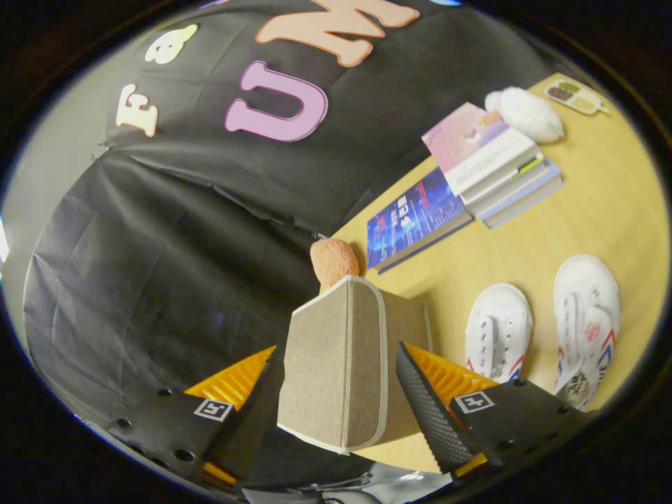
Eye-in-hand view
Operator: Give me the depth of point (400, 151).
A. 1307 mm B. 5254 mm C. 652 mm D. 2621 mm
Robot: C
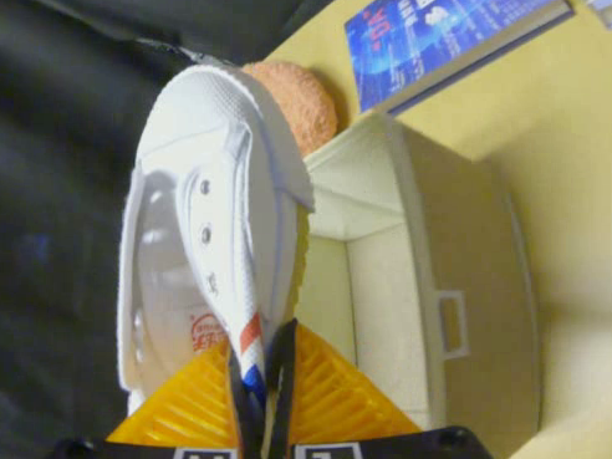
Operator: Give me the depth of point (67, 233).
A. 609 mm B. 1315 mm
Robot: A
